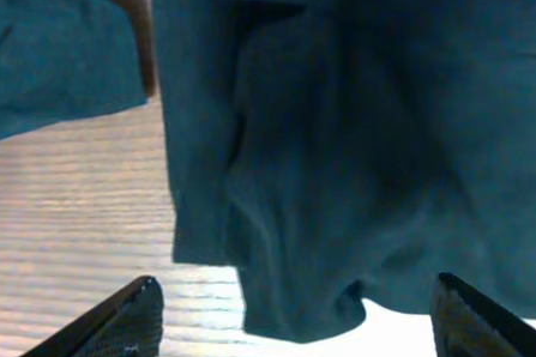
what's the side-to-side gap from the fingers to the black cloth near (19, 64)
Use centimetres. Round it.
Left by 11 cm.
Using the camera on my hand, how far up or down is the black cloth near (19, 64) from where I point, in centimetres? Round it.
Up by 4 cm.
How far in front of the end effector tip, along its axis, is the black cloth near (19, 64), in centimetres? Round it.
8 cm.
